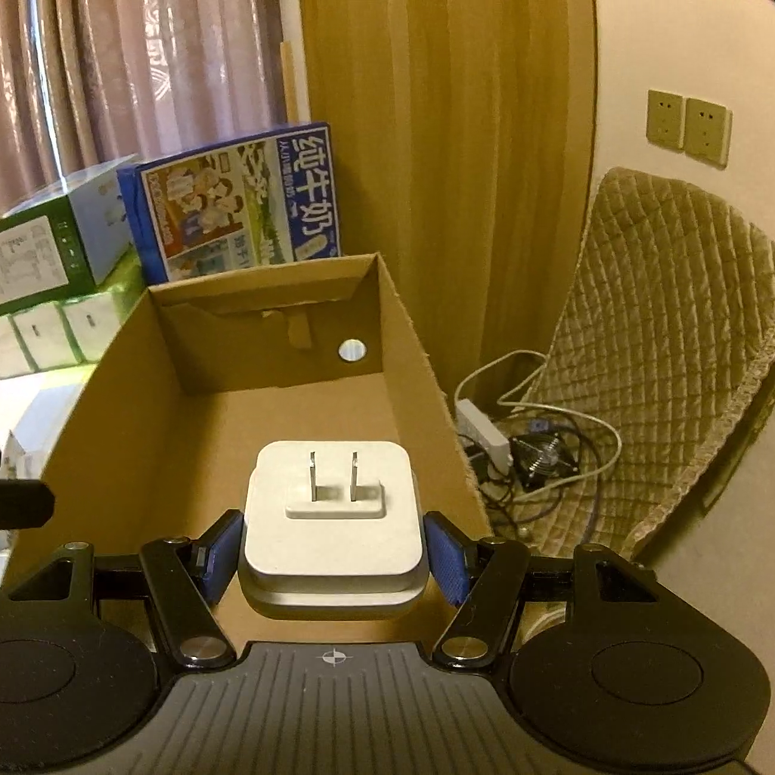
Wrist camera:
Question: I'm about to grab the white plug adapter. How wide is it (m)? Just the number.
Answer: 0.050

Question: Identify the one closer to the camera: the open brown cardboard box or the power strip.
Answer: open brown cardboard box

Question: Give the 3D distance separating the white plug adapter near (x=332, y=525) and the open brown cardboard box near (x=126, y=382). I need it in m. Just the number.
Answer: 0.258

